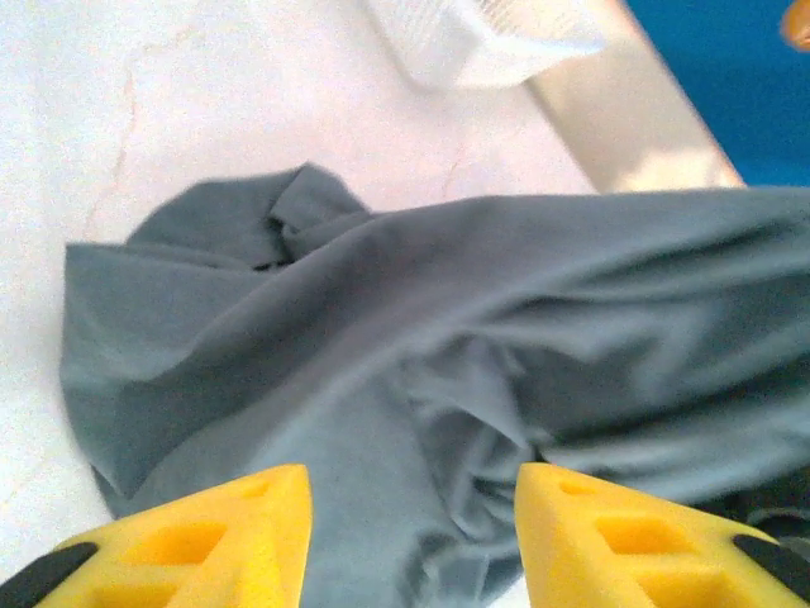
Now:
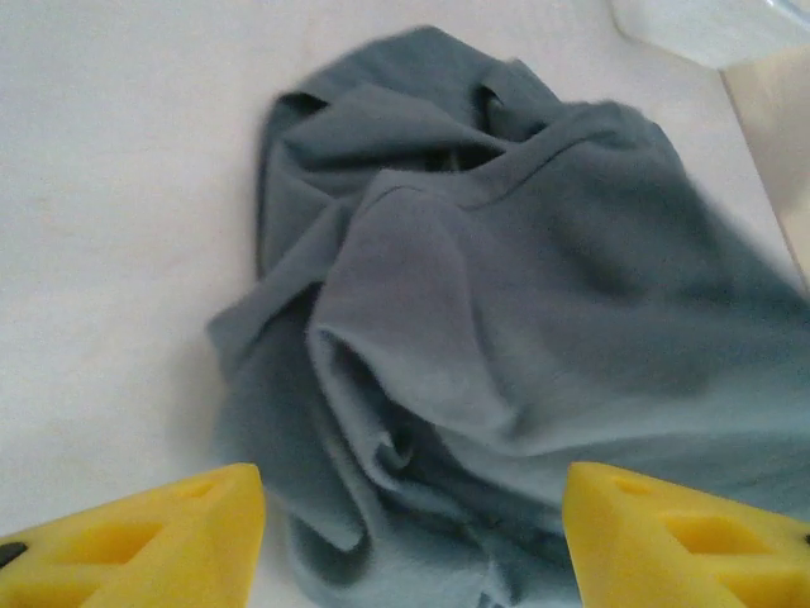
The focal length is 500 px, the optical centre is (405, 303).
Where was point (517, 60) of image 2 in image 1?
[307, 165]
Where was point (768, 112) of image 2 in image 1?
[575, 103]
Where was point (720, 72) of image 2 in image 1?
[526, 82]
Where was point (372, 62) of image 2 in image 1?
[160, 232]
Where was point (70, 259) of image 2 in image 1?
out of view
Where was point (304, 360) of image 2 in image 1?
hidden
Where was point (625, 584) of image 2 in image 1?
on the gripper
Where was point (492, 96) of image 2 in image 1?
[282, 224]
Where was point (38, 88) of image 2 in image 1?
out of view
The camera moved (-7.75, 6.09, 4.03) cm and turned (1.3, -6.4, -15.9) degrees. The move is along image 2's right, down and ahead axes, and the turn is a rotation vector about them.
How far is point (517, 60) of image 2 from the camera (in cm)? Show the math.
Same point in image 1: (307, 165)
Lens distortion: small
Corrected for the turn = (307, 165) rotated by (-1.3, 6.4, 15.9) degrees = (403, 165)
Disparity in x = 403 - 517 = -114 px
Pixels from centre = 403 - 405 = -2 px
Depth = (focal length × move right - pixels from centre × move ahead) / disparity = (500 × (-7.75) - (-2) × 4.03) / (-114) = (-3875 - (-8.06)) / (-114) = -3866.94 / (-114) = 33.9 cm
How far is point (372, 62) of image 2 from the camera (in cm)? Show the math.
Same point in image 1: (160, 232)
Lens distortion: small
Corrected for the turn = (160, 232) rotated by (-1.3, 6.4, 15.9) degrees = (252, 192)
Disparity in y = 192 - 62 = 130 px
Pixels from centre = 192 - 303 = -111 px
Depth = (focal length × move down - pixels from centre × move ahead) / disparity = (500 × 6.09 - (-111) × 4.03) / 130 = (3045 - (-447.33)) / 130 = 3492.33 / 130 = 26.9 cm
